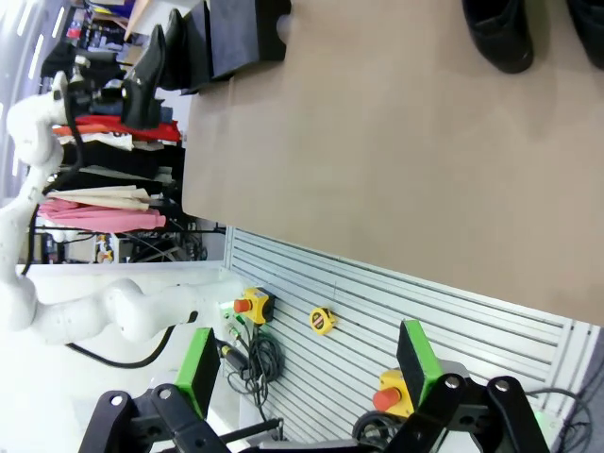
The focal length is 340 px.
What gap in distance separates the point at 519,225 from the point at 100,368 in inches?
75.47

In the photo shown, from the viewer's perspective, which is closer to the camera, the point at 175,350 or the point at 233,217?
the point at 233,217

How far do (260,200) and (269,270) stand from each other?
0.918ft

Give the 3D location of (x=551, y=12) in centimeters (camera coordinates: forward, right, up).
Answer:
(26.6, 30.0, 26.5)

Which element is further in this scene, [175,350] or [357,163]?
[175,350]

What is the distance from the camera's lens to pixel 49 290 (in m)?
1.518

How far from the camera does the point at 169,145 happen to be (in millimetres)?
1877

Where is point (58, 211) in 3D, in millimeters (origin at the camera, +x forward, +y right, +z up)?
(1525, -1312, 119)

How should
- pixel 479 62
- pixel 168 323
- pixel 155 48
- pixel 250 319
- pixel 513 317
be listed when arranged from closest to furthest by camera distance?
pixel 479 62, pixel 513 317, pixel 155 48, pixel 168 323, pixel 250 319

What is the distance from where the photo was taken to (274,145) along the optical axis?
691mm

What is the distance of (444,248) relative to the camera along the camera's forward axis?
411mm

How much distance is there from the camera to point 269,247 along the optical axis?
941 millimetres

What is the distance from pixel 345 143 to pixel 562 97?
33.8cm

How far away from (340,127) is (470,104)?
0.229 metres

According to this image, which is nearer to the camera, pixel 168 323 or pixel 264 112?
pixel 264 112

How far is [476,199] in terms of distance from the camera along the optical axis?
376mm

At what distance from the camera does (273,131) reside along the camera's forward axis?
0.690 metres

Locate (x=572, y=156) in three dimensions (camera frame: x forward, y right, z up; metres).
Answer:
(0.279, 0.290, 0.083)

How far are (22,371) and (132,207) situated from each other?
111.1 centimetres

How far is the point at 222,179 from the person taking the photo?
864 mm

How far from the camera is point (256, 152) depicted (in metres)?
0.740

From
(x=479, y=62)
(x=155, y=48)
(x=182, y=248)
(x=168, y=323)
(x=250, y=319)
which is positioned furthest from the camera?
(x=182, y=248)

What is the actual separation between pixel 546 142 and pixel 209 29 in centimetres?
80.6
